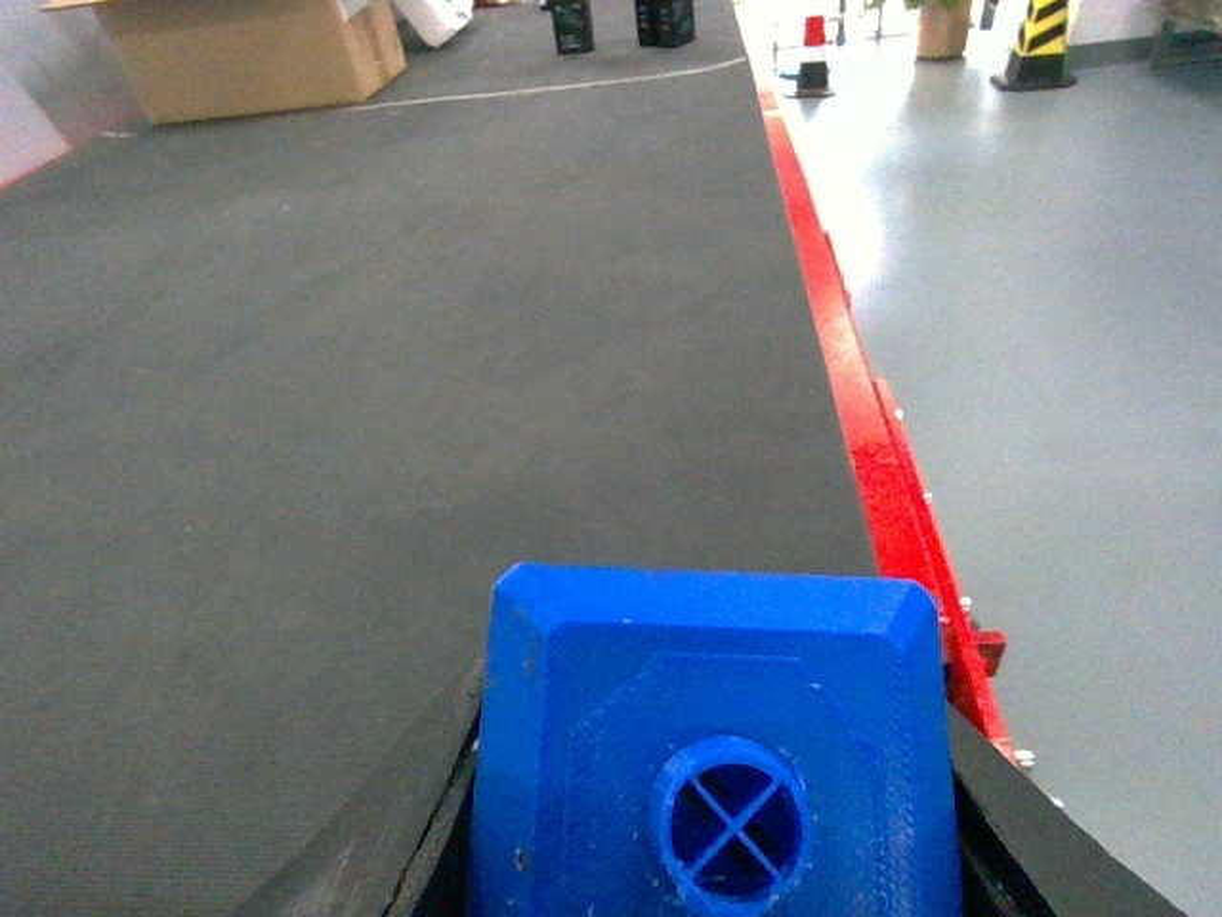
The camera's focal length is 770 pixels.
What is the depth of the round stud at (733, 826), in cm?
6.3
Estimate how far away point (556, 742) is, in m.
0.07
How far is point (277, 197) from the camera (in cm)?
105.6
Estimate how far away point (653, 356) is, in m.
0.62
